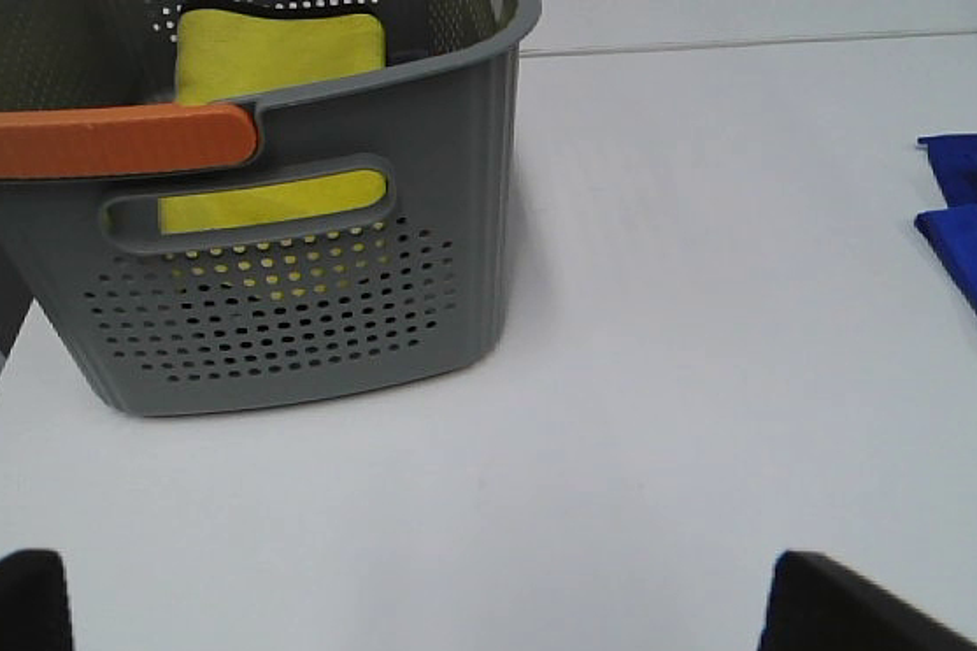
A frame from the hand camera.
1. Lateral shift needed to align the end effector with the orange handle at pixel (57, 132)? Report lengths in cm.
Best guess: 12.5 centimeters to the left.
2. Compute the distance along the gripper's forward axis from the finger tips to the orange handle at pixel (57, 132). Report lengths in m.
Still 0.220 meters.
